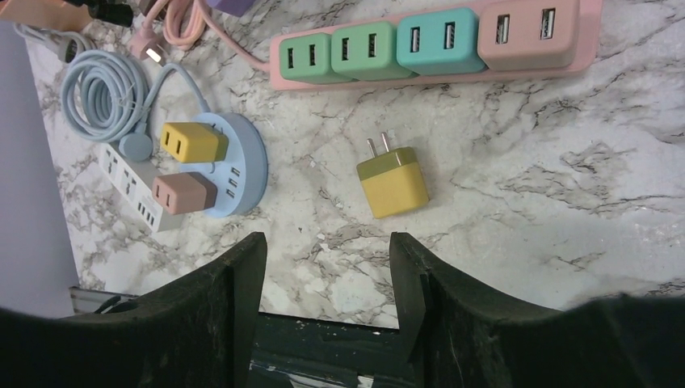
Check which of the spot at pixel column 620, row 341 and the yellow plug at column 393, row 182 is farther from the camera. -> the yellow plug at column 393, row 182
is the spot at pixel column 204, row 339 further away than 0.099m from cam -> no
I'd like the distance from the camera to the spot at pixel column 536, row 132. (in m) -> 0.222m
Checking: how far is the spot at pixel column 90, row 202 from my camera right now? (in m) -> 0.591m
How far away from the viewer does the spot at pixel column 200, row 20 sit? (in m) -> 0.361m
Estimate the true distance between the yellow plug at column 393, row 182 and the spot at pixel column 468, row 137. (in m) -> 0.061m
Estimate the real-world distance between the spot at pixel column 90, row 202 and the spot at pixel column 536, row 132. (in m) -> 0.669m
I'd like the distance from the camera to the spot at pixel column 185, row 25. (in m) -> 0.388m
